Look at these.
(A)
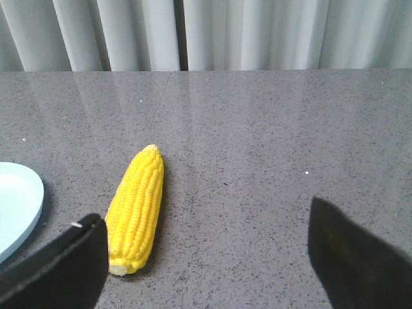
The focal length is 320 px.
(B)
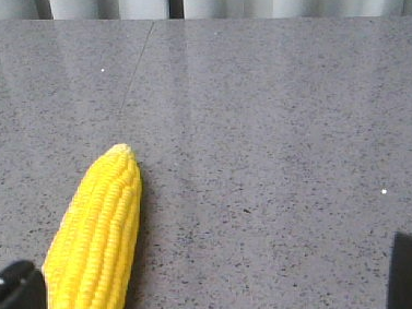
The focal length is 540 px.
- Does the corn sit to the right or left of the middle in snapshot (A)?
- Left.
